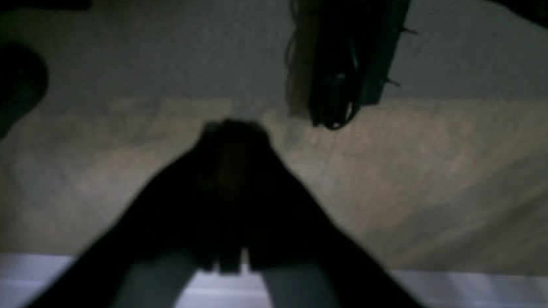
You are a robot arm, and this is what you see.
(1) Give me the range from the camera to the pale ledge at (488, 296). In centimetres, please. Digits only.
Solution: 108
(2) How far from the camera would you say the spot at (189, 95) is? In centimetres, please. Digits only.
Solution: 64
(3) Tell me how far it is between the pale ledge at (488, 296) and the spot at (143, 128). In centimetres, please. Digits only.
Solution: 105
(4) What's the camera depth reading for the spot at (39, 257)? In centimetres, please. Digits only.
Solution: 91
(5) I'd like the distance from the camera to the spot at (143, 128). In centimetres, please. Digits only.
Solution: 69
